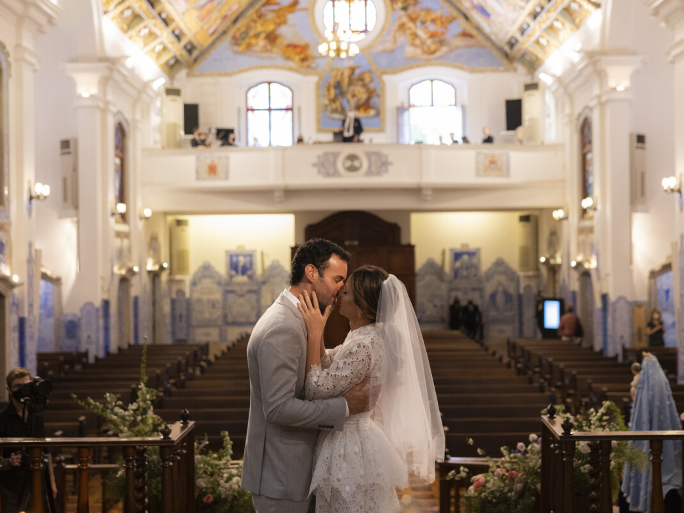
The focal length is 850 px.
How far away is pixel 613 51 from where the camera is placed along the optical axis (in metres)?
16.6

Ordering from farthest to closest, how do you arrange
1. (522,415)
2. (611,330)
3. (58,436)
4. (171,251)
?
1. (171,251)
2. (611,330)
3. (522,415)
4. (58,436)

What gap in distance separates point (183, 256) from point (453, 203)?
823cm

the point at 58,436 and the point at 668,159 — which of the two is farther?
the point at 668,159

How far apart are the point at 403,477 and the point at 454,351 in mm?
12932

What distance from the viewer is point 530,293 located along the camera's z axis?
24.4 meters

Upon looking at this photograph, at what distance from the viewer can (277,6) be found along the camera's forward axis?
74.2ft

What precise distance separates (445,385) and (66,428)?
544 cm

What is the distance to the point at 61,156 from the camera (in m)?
17.6

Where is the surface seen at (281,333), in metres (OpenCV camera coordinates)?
(-0.26, 0.33, 3.62)

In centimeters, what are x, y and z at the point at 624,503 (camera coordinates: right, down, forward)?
(245, 215, 734)

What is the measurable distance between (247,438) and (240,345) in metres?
14.9

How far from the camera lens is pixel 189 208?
20206 mm

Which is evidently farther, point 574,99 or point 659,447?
point 574,99

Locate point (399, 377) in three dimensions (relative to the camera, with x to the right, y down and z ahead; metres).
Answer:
(0.27, 0.57, 4.01)

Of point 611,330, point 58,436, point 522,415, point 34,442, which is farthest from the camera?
point 611,330

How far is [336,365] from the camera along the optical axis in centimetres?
370

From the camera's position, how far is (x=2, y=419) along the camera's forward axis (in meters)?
5.81

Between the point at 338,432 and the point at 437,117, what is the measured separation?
20210 millimetres

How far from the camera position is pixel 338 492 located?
3737 millimetres

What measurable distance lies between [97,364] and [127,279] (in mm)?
3715

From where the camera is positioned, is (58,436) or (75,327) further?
(75,327)

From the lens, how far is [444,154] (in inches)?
776
